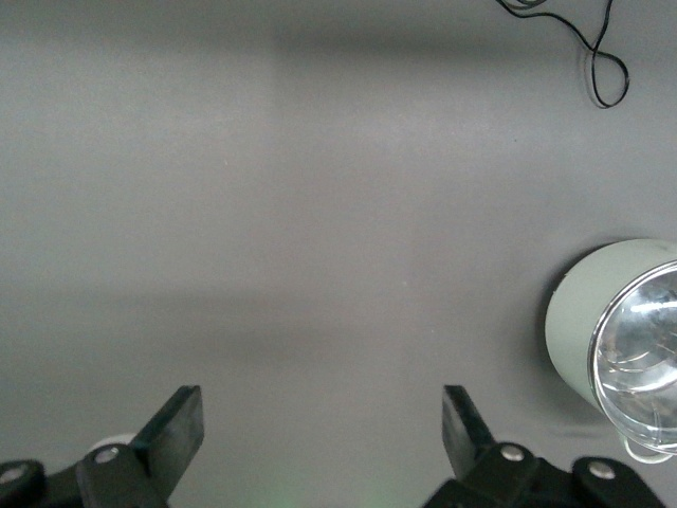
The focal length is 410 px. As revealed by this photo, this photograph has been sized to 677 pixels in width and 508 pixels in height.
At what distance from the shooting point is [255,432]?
651mm

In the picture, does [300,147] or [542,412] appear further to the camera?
[542,412]

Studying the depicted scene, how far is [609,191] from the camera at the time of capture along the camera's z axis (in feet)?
1.88

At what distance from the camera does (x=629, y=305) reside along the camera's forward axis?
52.8 centimetres

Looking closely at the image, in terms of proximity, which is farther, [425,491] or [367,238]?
[425,491]

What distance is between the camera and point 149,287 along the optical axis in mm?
610

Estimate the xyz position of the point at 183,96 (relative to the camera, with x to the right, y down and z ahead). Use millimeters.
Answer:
(-217, -218, 559)

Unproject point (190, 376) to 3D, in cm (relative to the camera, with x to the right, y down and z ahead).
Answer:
(-23.4, 18.8, 63.5)

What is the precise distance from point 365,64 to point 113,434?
686 mm

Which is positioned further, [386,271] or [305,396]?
[305,396]

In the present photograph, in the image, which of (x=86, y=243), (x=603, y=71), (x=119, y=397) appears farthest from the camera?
(x=119, y=397)

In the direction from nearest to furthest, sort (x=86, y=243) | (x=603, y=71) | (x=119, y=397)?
(x=603, y=71)
(x=86, y=243)
(x=119, y=397)

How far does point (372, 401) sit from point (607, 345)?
0.35m

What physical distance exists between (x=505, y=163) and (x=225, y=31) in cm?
42.0

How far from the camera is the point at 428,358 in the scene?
62.3cm

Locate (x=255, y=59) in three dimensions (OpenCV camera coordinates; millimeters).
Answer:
(-116, -264, 549)

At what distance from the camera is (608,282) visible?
49.2 centimetres

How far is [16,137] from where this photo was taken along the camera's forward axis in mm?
573

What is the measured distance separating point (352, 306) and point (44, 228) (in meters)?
0.47

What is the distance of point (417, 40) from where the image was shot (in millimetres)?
541

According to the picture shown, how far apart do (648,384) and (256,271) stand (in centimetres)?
57.9

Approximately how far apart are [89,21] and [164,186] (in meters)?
0.23

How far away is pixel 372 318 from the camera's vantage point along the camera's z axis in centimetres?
61.3
